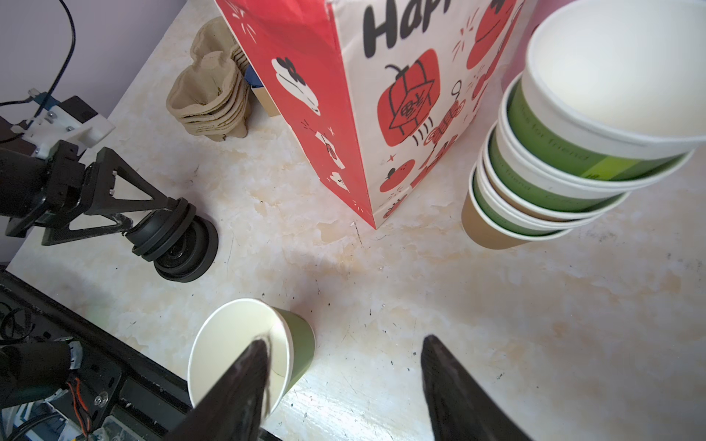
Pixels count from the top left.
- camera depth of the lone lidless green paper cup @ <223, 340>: 21 cm
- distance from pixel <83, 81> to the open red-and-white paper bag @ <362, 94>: 72 cm
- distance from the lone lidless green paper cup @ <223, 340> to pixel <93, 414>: 25 cm
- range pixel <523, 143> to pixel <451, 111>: 8 cm
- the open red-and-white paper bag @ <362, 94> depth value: 12 cm
